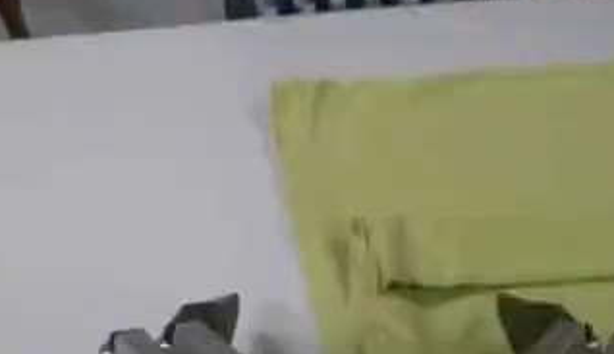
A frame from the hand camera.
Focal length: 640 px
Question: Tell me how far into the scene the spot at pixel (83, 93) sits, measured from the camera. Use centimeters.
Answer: 43.8 cm

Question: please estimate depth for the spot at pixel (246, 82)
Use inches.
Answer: 17.2 in

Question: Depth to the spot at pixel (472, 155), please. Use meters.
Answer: 0.330 m

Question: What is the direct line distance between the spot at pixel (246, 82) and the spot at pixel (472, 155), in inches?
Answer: 6.9 in

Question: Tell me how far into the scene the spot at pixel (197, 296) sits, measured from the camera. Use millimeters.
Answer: 258 mm

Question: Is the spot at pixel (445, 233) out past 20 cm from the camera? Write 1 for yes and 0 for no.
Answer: 1

